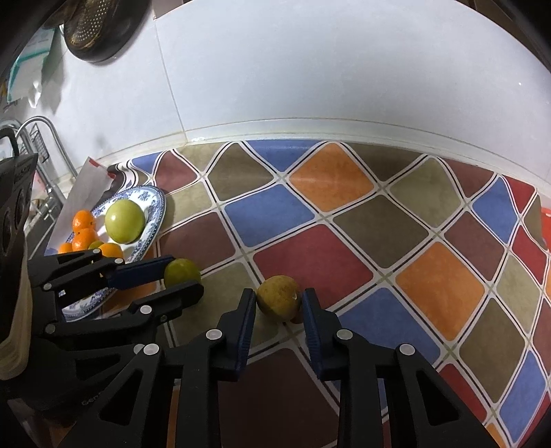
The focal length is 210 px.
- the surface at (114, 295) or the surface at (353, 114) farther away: the surface at (353, 114)
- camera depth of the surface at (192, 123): 0.240m
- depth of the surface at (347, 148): 0.189m
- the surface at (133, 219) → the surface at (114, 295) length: 0.080m
